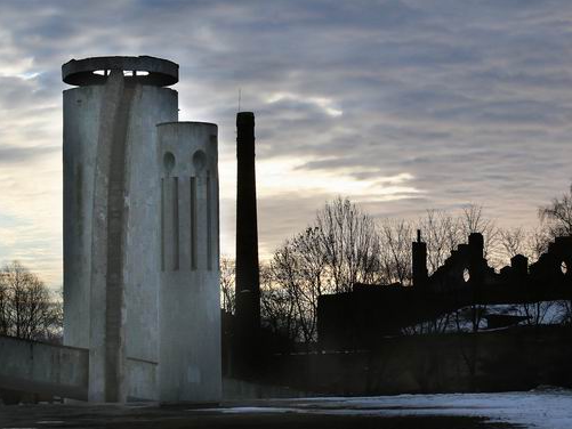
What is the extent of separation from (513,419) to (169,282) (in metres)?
17.2

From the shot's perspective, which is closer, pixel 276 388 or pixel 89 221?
pixel 89 221

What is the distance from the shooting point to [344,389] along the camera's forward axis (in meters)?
72.6

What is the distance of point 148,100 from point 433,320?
3274cm

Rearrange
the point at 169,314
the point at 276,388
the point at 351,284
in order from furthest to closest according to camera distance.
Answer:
the point at 351,284
the point at 276,388
the point at 169,314

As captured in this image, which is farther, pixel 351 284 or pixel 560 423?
pixel 351 284

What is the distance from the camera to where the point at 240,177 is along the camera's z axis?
69033mm

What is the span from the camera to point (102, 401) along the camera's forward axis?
45749 millimetres

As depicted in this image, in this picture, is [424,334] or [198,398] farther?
[424,334]

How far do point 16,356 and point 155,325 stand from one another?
21.2ft

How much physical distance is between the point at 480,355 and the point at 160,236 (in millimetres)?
31036

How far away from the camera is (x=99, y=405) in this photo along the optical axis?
146ft

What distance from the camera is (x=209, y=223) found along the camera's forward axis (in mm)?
43732

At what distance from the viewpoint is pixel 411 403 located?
41.3 meters

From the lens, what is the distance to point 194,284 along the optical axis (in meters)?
43.1

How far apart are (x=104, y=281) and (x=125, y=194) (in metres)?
3.33

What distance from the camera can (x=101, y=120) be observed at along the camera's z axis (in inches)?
1859

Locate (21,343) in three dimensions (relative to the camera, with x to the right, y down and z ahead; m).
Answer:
(-9.31, 4.56, 44.01)

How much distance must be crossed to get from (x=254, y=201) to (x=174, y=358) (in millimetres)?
26902

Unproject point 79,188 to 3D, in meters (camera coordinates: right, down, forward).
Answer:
(-8.34, -1.04, 50.46)

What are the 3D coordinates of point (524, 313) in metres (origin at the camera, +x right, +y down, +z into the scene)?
(15.21, 6.30, 78.51)

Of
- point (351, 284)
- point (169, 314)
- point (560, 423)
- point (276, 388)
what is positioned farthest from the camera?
point (351, 284)

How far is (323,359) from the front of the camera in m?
74.6
